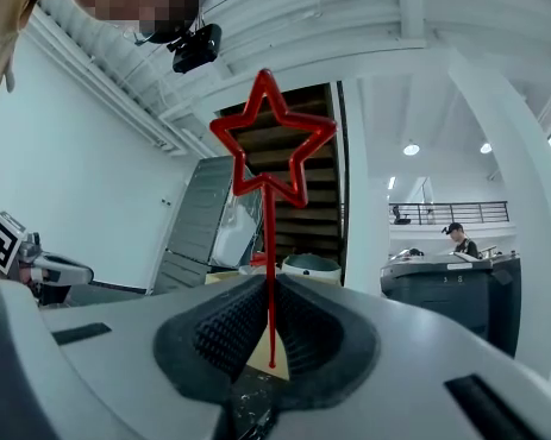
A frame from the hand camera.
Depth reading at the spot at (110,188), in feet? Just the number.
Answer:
6.6
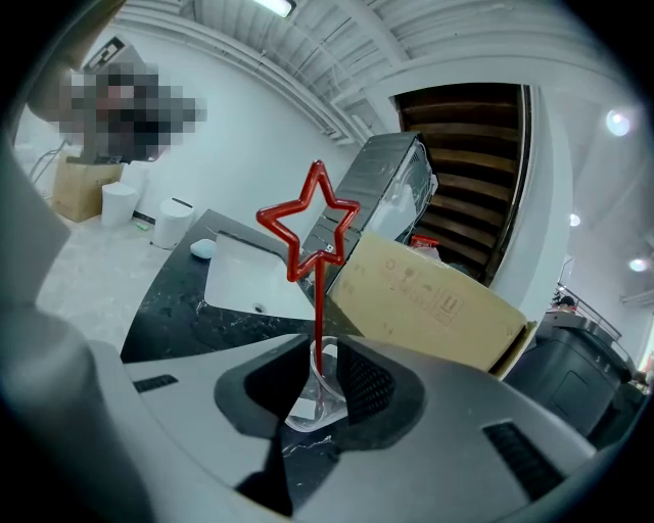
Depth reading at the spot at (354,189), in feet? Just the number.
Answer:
3.6
